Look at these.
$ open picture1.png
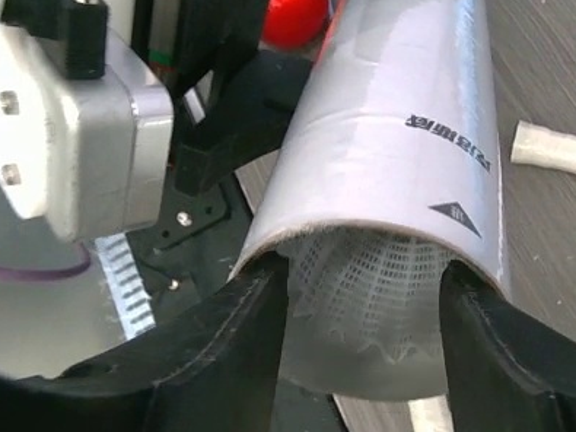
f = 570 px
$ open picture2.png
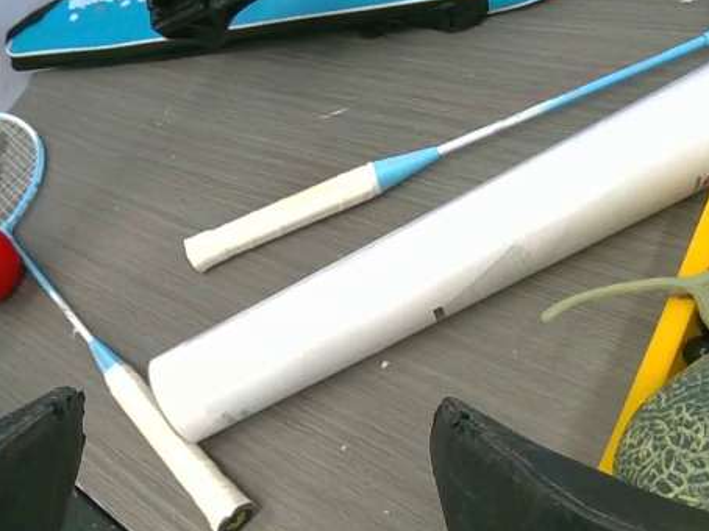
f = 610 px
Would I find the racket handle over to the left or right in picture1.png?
Right
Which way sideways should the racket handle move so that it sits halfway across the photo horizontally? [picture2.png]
Right
